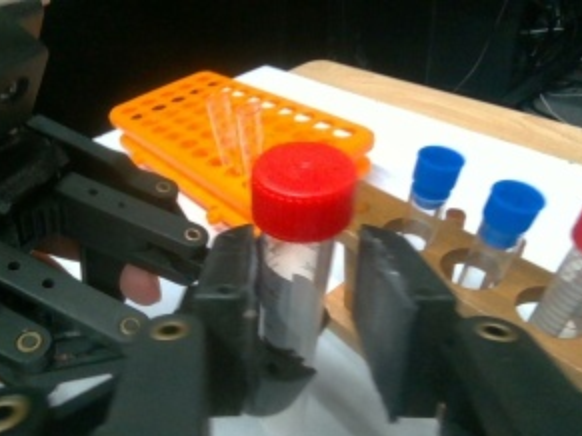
To push the red cap at (303, 171) away from the blue cap at (515, 205), which side of the red cap at (303, 171) does my hand go on, left or right, from the camera's view?
right
If this were one lens of a stereo pair, which would show the smaller disparity between left and right images: the red cap at (303, 171) or the blue cap at (515, 205)?
the blue cap
Viewing this image upside down (turned, not mirrored), which side of the blue cap at (515, 205) is the red cap at (303, 171) on, left or right?
right
Does the red cap at (303, 171) fail to be nearer the camera than the blue cap at (515, 205)?
no
